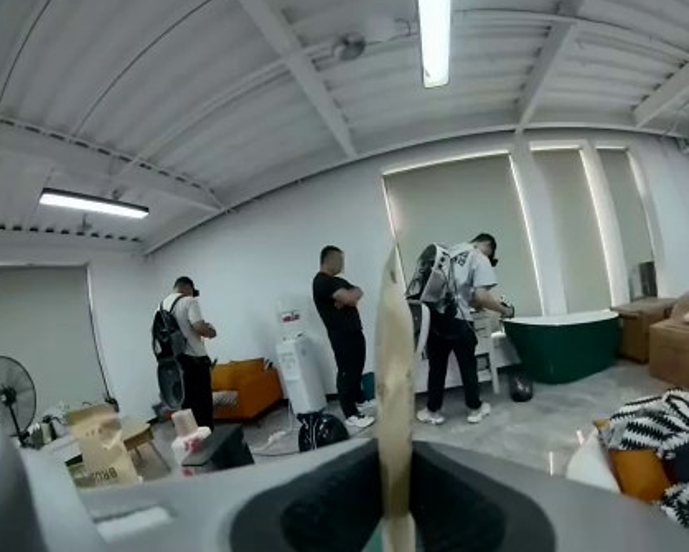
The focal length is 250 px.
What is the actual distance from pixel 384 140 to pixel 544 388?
302.1 cm

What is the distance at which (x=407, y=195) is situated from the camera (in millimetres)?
2874

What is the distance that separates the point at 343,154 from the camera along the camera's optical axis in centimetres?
284.3

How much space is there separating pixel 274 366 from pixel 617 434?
3389 millimetres

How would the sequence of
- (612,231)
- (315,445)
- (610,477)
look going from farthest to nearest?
1. (612,231)
2. (315,445)
3. (610,477)

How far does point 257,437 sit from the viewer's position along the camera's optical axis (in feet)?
7.276

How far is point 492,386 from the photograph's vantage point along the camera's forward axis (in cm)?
199.6

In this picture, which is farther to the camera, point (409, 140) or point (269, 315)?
point (269, 315)

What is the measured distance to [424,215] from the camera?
2.794 meters

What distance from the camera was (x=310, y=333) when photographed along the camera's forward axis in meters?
3.006

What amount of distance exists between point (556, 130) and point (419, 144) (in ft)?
5.747

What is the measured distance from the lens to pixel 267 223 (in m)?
3.324

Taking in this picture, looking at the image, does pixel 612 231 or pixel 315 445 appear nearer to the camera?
pixel 315 445

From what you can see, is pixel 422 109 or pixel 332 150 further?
pixel 332 150

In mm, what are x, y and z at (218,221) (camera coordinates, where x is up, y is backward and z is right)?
(811, -3609, -1830)

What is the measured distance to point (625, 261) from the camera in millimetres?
1940

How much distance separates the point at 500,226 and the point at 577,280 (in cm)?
116.4

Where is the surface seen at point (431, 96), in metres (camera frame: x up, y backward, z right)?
(1.798, -2.150, 0.749)

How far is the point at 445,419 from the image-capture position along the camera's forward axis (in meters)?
1.702

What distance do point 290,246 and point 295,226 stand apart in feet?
0.825

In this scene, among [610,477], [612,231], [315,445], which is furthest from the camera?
[612,231]

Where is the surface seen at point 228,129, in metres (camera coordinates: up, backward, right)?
(1.401, -2.260, -1.135)

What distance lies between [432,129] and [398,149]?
0.494 metres
